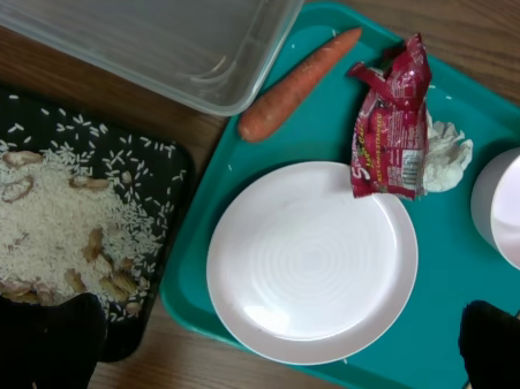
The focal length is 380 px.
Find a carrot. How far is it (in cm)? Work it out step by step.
Location: (273, 107)
Endpoints: (242, 138), (352, 28)
Size in pixels = √((352 − 242)² + (138 − 28)²) = 156 px
True size ≈ 12.6 cm
Distance from the camera = focal length × true size / size in pixels = 380 × 12.6 / 156 = 30.7 cm
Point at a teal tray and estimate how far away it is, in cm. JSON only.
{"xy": [412, 359], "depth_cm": 38.0}
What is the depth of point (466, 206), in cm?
36.1
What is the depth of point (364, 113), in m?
0.309
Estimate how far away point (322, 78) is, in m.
0.303
